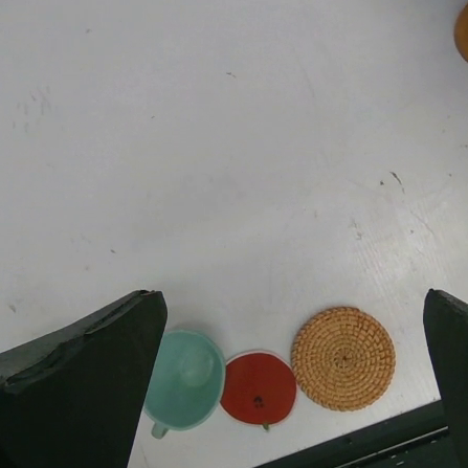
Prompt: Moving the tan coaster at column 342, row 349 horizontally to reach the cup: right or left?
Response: Left

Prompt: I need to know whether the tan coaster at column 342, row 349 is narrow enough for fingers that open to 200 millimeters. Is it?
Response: Yep

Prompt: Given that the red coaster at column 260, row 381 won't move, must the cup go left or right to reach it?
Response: Right

